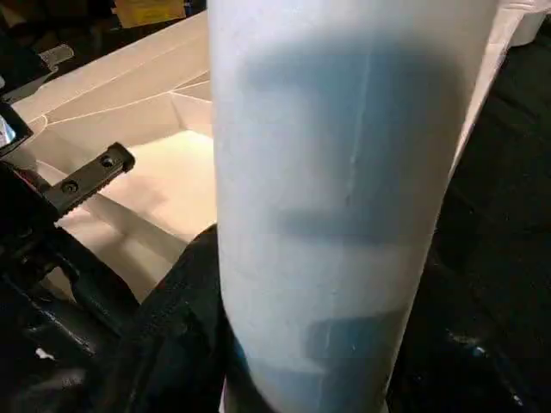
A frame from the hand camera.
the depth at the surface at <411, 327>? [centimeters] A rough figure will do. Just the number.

7

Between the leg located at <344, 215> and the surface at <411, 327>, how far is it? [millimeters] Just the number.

33

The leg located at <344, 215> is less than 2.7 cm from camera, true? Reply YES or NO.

NO.

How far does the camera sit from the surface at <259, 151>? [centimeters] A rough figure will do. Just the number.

5

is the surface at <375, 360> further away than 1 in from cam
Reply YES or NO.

YES.

